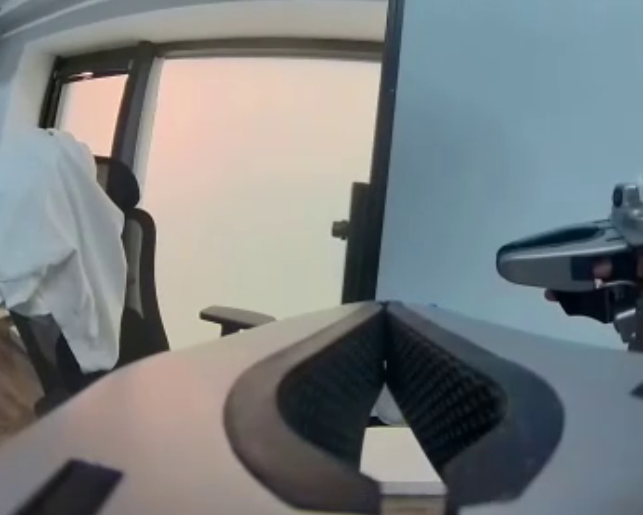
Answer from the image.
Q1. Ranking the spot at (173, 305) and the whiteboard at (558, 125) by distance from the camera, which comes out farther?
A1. That would be the spot at (173, 305).

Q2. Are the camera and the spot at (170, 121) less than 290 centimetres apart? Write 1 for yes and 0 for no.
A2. 1

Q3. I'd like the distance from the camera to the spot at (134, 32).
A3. I'd estimate 98.8 centimetres.

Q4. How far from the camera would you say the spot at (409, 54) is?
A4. Approximately 26.8 centimetres.

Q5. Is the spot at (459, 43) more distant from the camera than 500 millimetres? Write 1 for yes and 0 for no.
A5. 0

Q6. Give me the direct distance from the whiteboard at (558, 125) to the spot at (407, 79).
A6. Somewhere around 23.3 centimetres.

